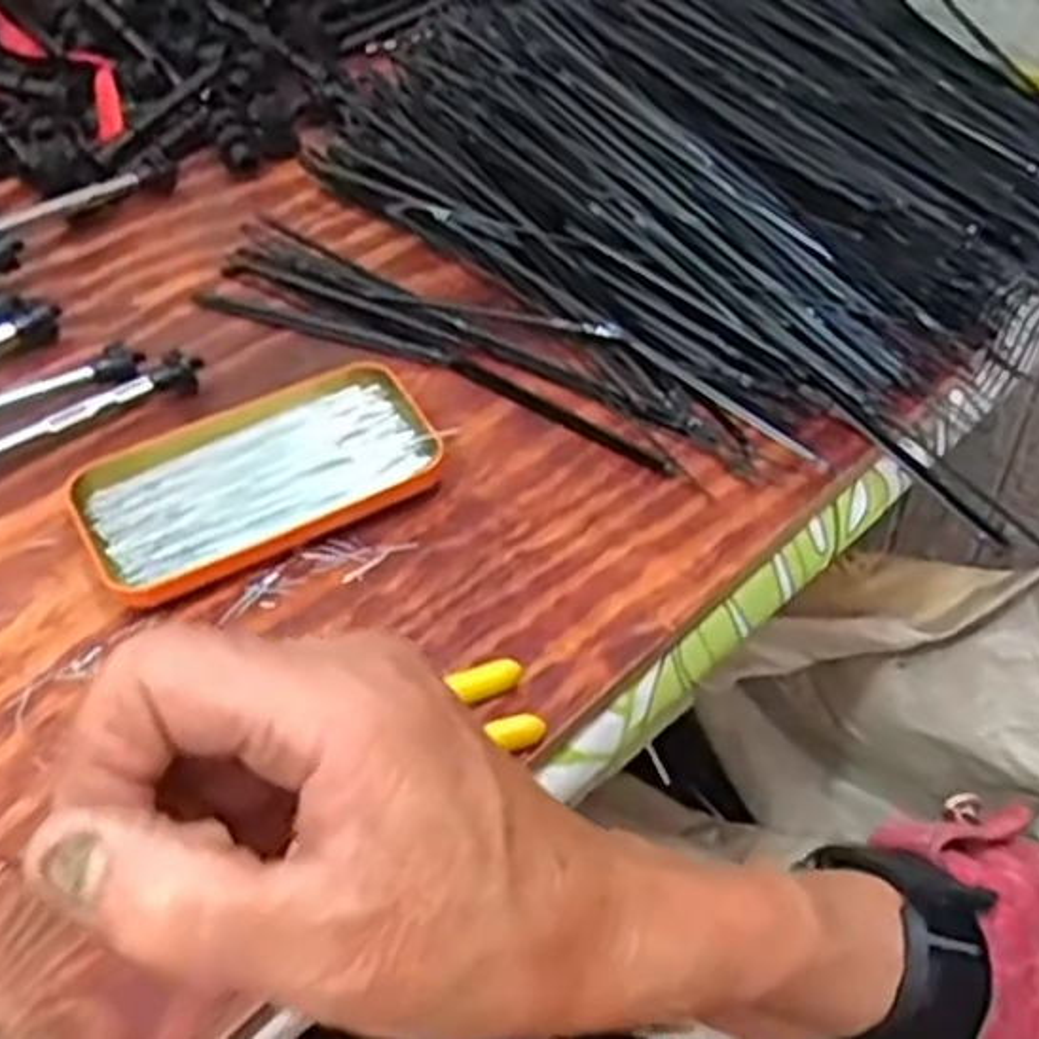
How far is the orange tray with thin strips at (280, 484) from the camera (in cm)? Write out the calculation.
Edge pixels: (87, 553), (420, 410)
True size ≈ 15.4 cm
Apparent size = √((420 - 87)² + (553 - 410)²) = 362 px
Focal length ≈ 1250 px
Distance = focal length · true size / apparent size = 1250 · 15.4 / 362 = 53.2 cm
